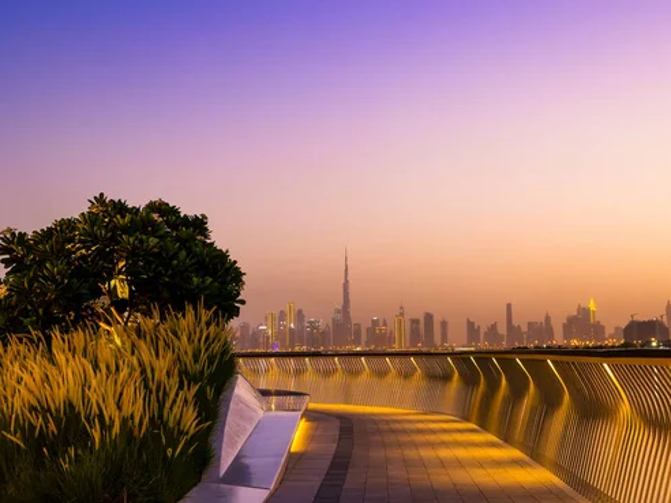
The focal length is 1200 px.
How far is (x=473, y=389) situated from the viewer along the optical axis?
33217 mm

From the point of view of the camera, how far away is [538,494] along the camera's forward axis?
1642cm

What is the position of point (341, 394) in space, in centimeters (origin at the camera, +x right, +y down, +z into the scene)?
(26, 595, 5000)

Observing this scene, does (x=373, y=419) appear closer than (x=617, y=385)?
No

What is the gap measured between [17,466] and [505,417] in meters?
16.1

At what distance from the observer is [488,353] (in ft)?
84.7

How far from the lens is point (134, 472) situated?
11.0 meters

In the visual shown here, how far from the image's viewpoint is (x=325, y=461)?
21.8 metres

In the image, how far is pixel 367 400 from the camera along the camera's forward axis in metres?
48.1

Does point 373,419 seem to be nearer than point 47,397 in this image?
No

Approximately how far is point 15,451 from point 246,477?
5.12 meters

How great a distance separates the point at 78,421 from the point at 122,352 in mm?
4250

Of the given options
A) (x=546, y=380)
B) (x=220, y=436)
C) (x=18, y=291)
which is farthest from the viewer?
(x=18, y=291)

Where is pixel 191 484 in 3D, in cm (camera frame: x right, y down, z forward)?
(-152, 246, 1274)

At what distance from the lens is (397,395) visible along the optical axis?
45.1m

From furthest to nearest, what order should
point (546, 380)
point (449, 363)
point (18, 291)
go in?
point (449, 363), point (18, 291), point (546, 380)

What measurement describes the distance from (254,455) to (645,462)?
680cm

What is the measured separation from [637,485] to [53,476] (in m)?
6.17

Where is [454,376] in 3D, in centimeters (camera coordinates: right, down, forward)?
(370, 389, 3728)

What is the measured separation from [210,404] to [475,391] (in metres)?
17.2

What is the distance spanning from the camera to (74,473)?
34.7ft

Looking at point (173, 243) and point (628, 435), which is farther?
point (173, 243)

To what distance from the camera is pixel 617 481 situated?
46.5ft
